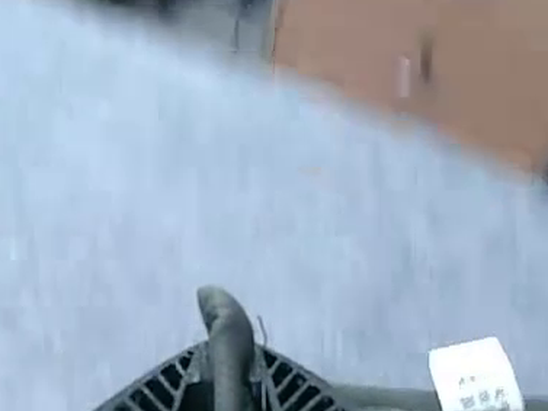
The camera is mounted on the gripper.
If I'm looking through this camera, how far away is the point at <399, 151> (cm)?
31.3 centimetres
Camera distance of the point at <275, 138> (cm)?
31.3 centimetres
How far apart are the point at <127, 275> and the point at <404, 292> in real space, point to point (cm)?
11.2 centimetres
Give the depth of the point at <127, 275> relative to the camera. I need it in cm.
26.3 centimetres
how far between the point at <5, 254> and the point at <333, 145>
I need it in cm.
15.2 centimetres
